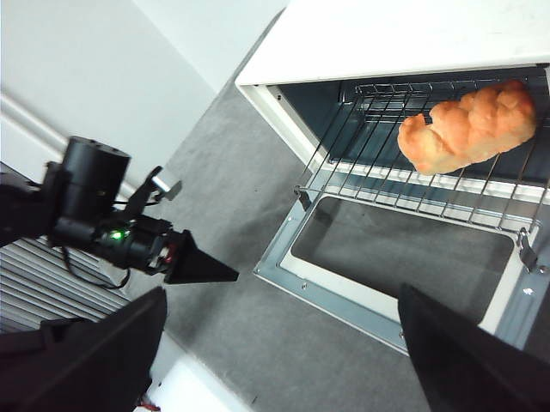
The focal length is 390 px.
### What's the range from the camera to the counter at (215, 343), in cm? Leave out the unit.
50.6

### What's the range from the camera to the surface at (73, 290), in cm? Leave out the unit.
147.8

### What's the range from the camera to the bread at (468, 126), in cm? Leave out the unit.
30.9

### What's the range from the camera to the surface at (71, 165), in cm? Leave out the unit.
37.5

### What's the range from the camera to the surface at (503, 26), in cm? Leave out the unit.
22.9

### What's the range from the camera to the door at (387, 257), in cm? Leave out the unit.
43.2

### i need the depth for the oven at (413, 34)
Give it in cm. Leave out the unit.
27.7

### Tell me if the surface at (319, 268) is farther away than the surface at (455, 146).
yes

